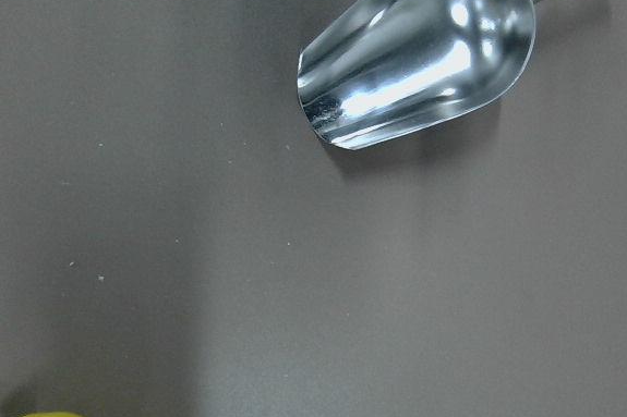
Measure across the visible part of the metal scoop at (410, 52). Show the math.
Real size ≈ 14.8 cm
Endpoints: (297, 90), (533, 12)
Size in pixels = √((533 - 297)² + (90 - 12)²) = 249 px
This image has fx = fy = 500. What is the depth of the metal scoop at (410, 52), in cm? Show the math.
Distance from the camera = focal length · real size / size in pixels = 500 · 14.8 / 249 = 29.7 cm
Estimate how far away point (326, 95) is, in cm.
31.6
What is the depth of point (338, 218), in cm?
33.3
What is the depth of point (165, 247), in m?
0.321
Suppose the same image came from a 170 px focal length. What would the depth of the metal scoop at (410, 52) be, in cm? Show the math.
Distance from the camera = focal length · real size / size in pixels = 170 · 14.8 / 249 = 10.1 cm
